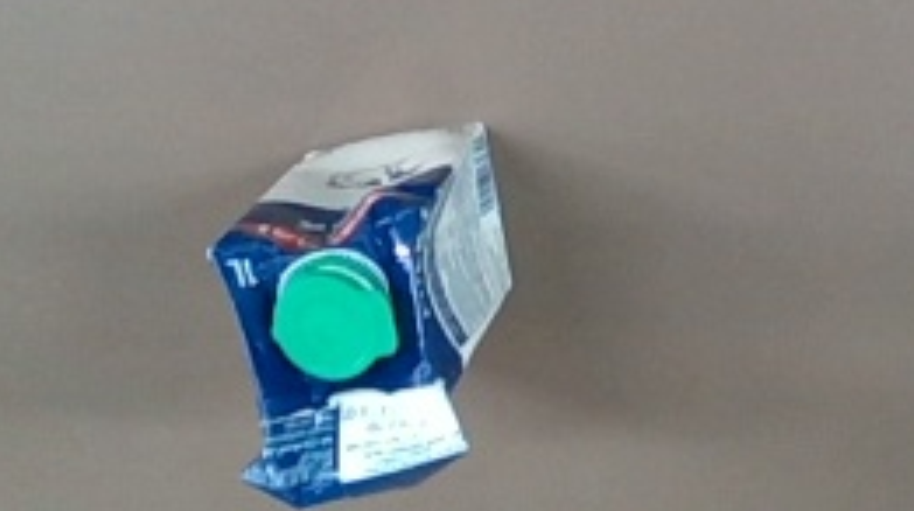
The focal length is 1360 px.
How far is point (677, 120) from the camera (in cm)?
55.0
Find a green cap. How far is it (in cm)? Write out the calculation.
Pixel: (334, 327)
Edge pixels: (317, 252), (344, 379)
Apparent size = √((344 − 317)² + (379 − 252)²) = 130 px
Real size ≈ 3.4 cm
Distance = focal length × real size ÷ apparent size = 1360 × 3.4 ÷ 130 = 35.6 cm
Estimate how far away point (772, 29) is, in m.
0.546
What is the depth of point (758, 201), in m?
0.552
